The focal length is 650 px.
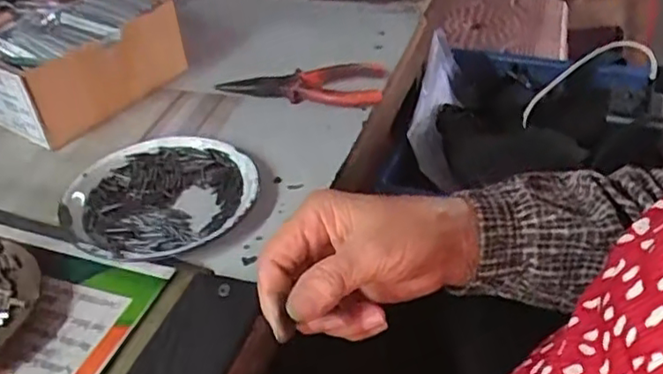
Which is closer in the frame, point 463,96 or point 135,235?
point 135,235

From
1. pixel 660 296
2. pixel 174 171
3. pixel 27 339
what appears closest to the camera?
pixel 660 296

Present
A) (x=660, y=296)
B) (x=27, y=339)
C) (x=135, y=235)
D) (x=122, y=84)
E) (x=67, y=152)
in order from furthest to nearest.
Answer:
(x=122, y=84) > (x=67, y=152) > (x=135, y=235) > (x=27, y=339) > (x=660, y=296)

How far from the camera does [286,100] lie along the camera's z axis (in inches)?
22.61

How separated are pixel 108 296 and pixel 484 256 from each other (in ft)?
0.748

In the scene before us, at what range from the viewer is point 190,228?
44.9 cm

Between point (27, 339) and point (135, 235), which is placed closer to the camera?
point (27, 339)

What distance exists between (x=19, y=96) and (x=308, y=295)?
0.337 m

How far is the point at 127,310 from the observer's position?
15.40 inches

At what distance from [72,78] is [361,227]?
0.378m

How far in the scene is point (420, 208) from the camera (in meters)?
0.362

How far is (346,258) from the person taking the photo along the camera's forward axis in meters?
0.339

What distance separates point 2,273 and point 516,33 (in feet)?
2.560

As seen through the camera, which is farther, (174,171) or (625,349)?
(174,171)

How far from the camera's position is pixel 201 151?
20.29 inches

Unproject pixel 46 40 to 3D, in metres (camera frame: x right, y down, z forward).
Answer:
(-0.254, -0.131, 0.584)

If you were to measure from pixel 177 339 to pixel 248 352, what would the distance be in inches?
1.58

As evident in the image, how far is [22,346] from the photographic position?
14.97 inches

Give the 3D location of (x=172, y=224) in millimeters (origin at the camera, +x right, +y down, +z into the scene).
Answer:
(-109, 26, 448)

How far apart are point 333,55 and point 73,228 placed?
668 mm

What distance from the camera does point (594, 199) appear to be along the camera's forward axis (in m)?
0.399

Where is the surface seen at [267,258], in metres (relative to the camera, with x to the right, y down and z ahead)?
(-0.034, 0.038, 0.348)

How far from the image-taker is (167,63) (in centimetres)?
62.4
